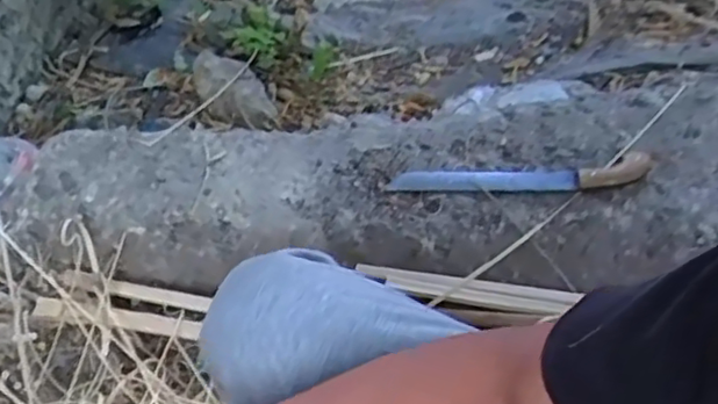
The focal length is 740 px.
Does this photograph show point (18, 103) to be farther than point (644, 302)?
Yes

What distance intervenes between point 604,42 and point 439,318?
0.99 metres

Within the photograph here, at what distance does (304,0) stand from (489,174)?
0.84 m

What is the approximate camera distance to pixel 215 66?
1276 millimetres

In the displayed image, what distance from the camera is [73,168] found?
96.0cm

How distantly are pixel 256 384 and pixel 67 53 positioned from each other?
46.58 inches

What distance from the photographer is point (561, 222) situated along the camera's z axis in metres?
0.91

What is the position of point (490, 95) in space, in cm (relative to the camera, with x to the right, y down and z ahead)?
(21.0, -17.0, 118.0)

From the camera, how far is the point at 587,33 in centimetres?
136.9

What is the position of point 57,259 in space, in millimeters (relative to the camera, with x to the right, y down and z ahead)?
(-377, 72, 924)

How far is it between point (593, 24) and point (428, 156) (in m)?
0.61

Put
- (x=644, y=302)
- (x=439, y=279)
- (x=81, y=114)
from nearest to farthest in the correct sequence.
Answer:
(x=644, y=302) → (x=439, y=279) → (x=81, y=114)

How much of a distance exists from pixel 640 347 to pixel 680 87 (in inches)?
31.04

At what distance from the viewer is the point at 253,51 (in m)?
1.36

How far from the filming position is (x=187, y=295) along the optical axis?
36.03 inches

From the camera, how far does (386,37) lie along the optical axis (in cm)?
140.9

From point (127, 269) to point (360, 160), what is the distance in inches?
12.82

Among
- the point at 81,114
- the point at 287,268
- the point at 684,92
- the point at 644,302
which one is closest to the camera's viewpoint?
the point at 644,302

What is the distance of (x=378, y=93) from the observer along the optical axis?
1306 millimetres

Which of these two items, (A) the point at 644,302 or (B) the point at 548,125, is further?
(B) the point at 548,125

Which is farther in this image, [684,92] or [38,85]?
[38,85]

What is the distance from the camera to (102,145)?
979 millimetres

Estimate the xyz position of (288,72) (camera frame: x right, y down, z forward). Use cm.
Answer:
(-12.9, -23.7, 135.3)
